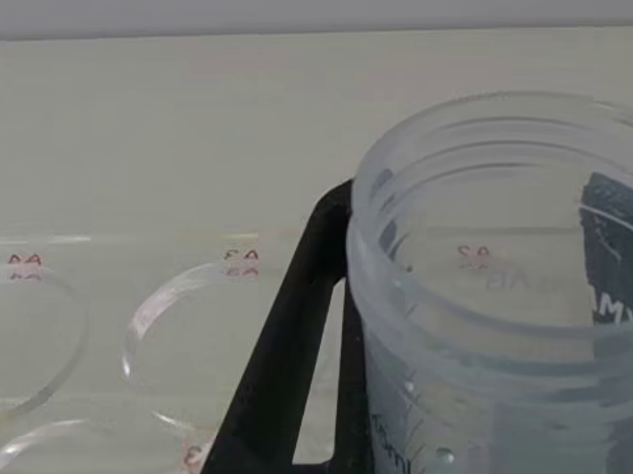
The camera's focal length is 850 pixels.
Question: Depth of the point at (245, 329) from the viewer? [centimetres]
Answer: Depth: 22.7 centimetres.

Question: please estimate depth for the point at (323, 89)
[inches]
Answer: 11.7 inches or so.

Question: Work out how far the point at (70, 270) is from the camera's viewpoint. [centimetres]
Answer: The camera is 24.8 centimetres from the point at (70, 270).

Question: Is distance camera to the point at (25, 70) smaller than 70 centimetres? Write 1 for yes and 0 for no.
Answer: 1

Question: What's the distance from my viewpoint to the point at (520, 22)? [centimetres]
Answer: Depth: 31.0 centimetres.

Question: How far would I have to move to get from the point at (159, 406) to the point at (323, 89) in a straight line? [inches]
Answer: That's roughly 5.2 inches.

